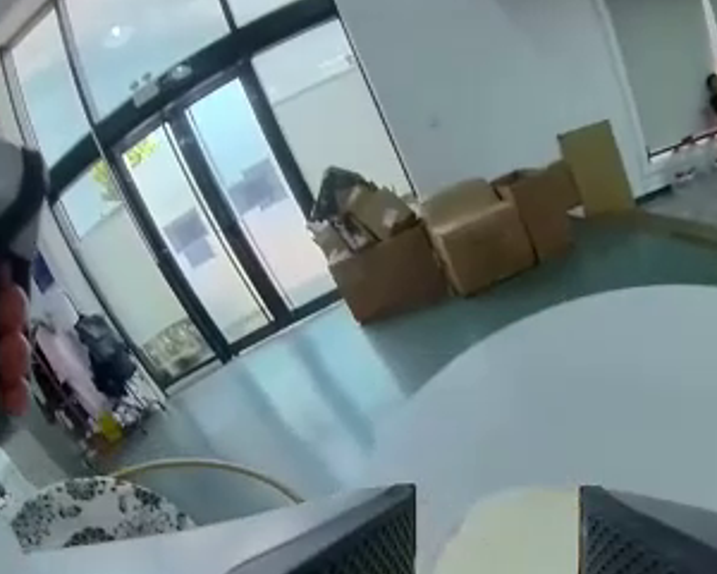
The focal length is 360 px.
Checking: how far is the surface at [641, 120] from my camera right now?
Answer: Somewhere near 278.8 cm.
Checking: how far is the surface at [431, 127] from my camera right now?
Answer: Somewhere near 300.3 cm.
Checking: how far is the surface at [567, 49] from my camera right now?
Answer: Somewhere near 263.6 cm.
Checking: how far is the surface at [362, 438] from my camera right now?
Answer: Somewhere near 170.7 cm.
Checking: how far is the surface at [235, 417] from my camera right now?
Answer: Somewhere near 267.0 cm.
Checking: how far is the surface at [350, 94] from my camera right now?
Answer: Somewhere near 321.3 cm.
